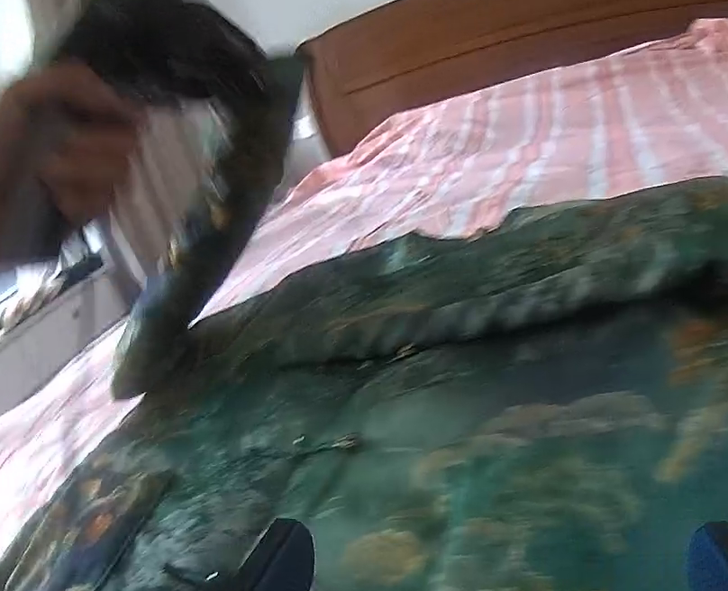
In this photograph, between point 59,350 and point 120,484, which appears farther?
point 59,350

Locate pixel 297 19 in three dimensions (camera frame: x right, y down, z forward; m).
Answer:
(-0.343, -1.201, 2.212)

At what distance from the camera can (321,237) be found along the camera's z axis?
105.9 cm

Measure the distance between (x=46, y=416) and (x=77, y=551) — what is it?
0.497 m

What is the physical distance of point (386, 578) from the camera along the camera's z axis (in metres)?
0.193

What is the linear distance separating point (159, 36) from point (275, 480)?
246 millimetres

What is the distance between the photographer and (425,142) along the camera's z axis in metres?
1.638

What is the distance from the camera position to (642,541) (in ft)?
0.508

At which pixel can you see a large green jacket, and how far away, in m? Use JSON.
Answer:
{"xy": [536, 479], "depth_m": 0.206}

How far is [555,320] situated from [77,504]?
382 millimetres

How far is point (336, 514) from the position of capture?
0.804 ft

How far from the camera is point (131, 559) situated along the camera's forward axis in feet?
0.931

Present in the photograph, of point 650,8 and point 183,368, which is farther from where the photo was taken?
point 650,8

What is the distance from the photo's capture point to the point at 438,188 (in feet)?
3.734

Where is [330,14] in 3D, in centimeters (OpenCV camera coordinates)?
(-19.8, -118.4, 214.6)

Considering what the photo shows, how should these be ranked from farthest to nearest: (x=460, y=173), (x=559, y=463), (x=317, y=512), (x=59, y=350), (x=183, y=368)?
(x=59, y=350) → (x=460, y=173) → (x=183, y=368) → (x=317, y=512) → (x=559, y=463)

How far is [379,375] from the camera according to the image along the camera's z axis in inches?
14.77

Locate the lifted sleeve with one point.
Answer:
[221, 209]

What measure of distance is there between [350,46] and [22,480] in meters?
1.962
